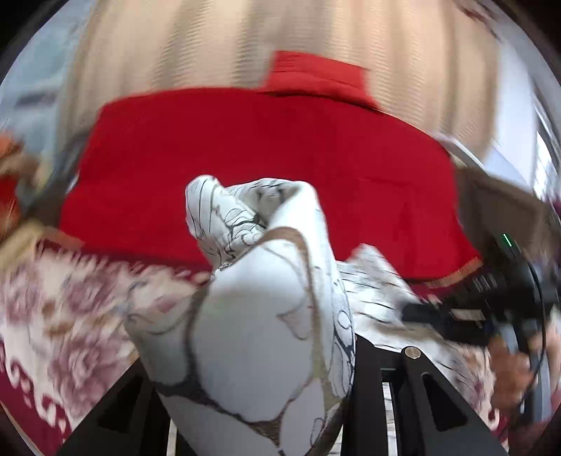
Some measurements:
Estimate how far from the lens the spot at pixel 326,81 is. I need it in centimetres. Around 54 centimeters.
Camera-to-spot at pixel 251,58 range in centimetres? Around 61 centimeters.
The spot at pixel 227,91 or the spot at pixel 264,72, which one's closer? The spot at pixel 227,91.
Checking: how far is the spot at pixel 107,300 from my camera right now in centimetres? Around 26 centimeters.
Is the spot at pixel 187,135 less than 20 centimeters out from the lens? No.
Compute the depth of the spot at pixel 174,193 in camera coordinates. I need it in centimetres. Around 46 centimeters.
